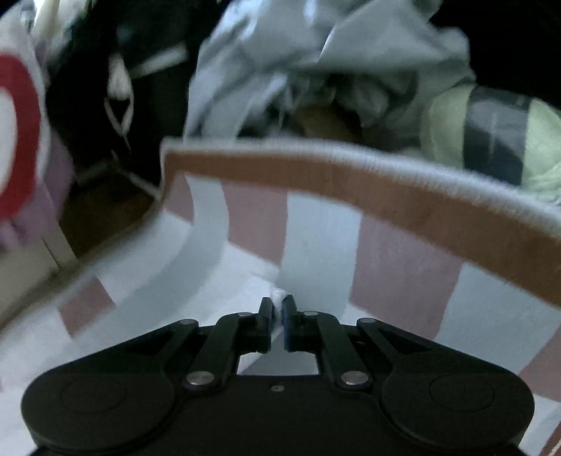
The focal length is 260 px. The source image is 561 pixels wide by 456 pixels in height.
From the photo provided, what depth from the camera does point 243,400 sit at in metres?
0.05

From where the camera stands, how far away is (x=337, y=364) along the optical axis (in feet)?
0.20

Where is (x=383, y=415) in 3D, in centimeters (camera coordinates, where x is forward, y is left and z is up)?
(4.2, -2.2, -3.6)

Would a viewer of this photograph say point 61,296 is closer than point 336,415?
No

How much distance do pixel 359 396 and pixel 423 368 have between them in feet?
0.07

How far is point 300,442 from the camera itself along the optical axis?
37 millimetres

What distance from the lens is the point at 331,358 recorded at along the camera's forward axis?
6.5 cm

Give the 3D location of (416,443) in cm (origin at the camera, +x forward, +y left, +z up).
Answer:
(3.3, -2.7, -3.8)

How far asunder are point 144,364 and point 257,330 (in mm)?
46

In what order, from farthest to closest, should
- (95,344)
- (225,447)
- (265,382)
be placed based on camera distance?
(95,344)
(265,382)
(225,447)

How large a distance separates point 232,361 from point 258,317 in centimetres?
3.5

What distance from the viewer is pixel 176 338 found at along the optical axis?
7.5 cm

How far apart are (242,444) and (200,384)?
0.02 metres

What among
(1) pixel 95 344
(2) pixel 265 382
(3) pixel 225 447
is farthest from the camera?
(1) pixel 95 344

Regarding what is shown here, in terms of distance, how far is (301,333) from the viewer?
9.2cm

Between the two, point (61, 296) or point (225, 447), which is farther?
point (61, 296)

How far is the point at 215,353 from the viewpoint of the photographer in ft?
0.22

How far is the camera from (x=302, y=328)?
9.5 centimetres

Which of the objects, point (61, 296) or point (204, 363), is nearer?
point (204, 363)

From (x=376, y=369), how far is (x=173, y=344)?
0.06m

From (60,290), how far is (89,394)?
27.8 centimetres

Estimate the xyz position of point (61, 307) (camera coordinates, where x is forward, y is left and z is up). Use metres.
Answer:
(0.206, 0.235, -0.070)

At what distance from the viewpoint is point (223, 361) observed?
6.3 cm
